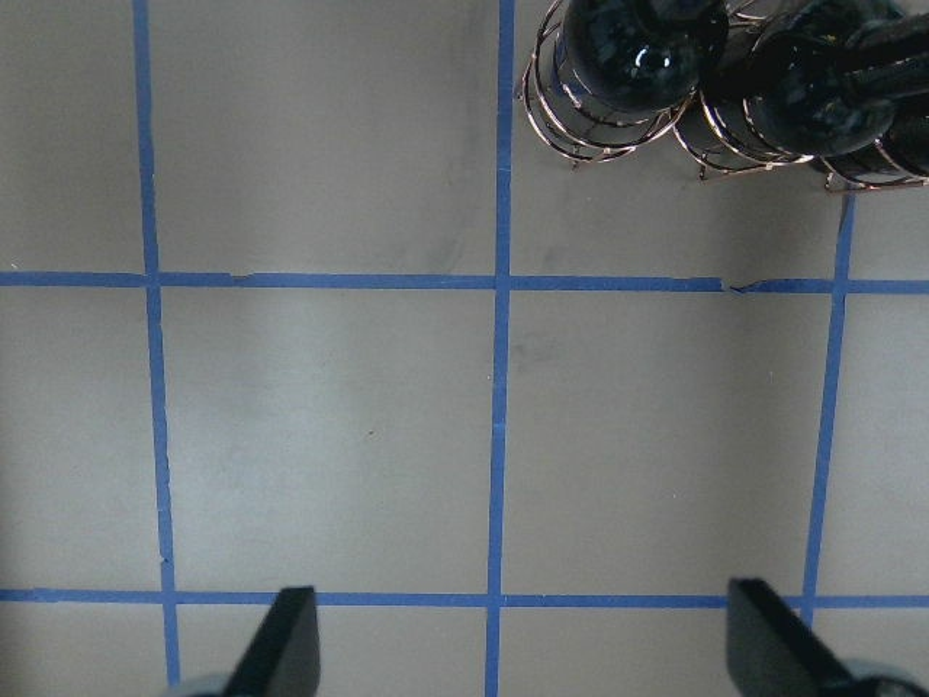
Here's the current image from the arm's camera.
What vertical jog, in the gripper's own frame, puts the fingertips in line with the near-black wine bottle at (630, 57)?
up 16.9 cm

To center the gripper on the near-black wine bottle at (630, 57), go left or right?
right

